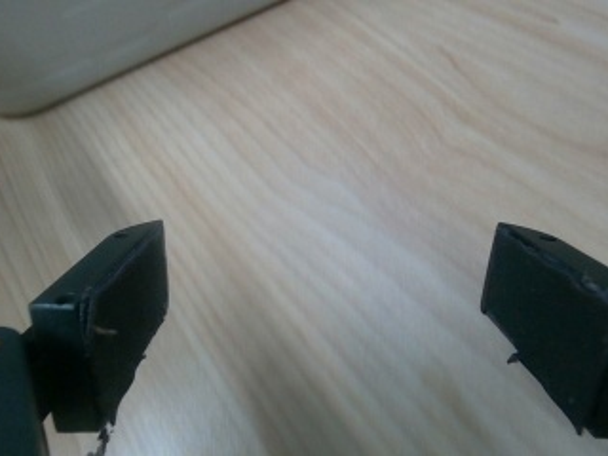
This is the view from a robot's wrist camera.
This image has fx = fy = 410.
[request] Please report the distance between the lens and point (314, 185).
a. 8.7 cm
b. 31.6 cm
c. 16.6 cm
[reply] c.
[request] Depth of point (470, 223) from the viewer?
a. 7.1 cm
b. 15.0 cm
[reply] b.
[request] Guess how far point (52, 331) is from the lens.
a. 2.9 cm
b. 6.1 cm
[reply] b.
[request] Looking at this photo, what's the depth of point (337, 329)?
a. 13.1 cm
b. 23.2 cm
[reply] a.
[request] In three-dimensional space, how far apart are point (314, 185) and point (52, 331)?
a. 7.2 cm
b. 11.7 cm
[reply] b.
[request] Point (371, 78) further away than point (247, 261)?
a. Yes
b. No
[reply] a.
